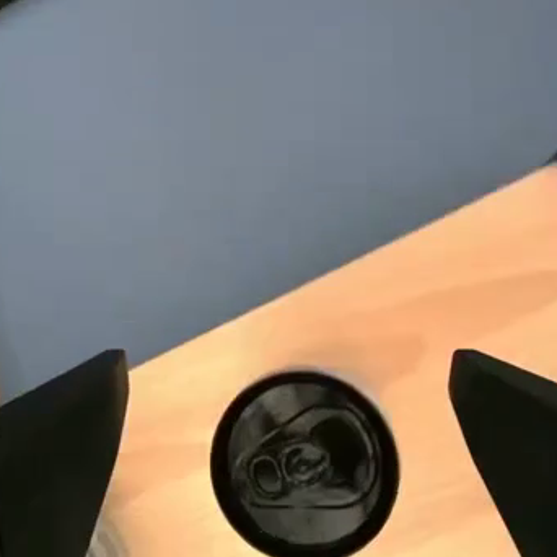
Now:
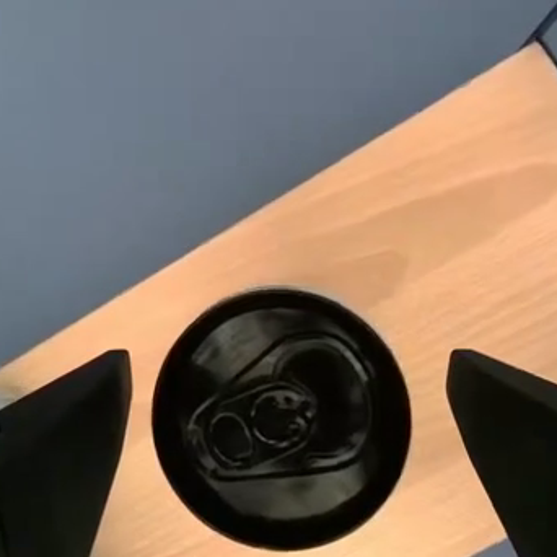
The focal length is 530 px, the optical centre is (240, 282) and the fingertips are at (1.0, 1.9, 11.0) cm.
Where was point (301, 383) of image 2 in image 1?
[320, 442]
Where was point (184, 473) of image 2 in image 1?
[230, 499]
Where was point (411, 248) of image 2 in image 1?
[428, 332]
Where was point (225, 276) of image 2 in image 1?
[264, 343]
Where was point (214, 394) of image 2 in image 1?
[258, 442]
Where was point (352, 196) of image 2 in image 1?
[380, 283]
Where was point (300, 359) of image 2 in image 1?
[323, 424]
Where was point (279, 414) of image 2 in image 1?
[303, 462]
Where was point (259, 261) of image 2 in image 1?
[294, 333]
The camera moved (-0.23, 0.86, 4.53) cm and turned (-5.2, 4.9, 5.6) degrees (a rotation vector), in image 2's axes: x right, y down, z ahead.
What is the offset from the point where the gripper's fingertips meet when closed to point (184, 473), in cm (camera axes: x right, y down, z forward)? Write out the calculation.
Same point in image 1: (230, 499)
Lens distortion: small
Without the rotation = (230, 499) rotated by (5.2, -4.9, -5.6) degrees = (204, 448)
Parallax in y = 448 - 473 = -25 px
Pixels from centre = 448 - 282 = 166 px
Depth = (focal length * move down - pixels from centre * move ahead) / parallax = (530 * 0.86 - 166 * 4.53) / (-25) = (455.8 - 751.98) / (-25) = -296.18 / (-25) = 11.8 cm
Right of the camera = (x - centre x) * depth / focal length = (184 - 240) * 11.8 / 530 = -1.2 cm
Down from the camera = (y - centre y) * depth / focal length = (473 - 282) * 11.8 / 530 = 4.3 cm
From the fingertips = (right, down, depth) - fingertips = (-1.2, 4.3, 11.8) - (1.0, 1.9, 11.0) = (-2.2, 2.4, 0.8) cm
Between the fingers? no
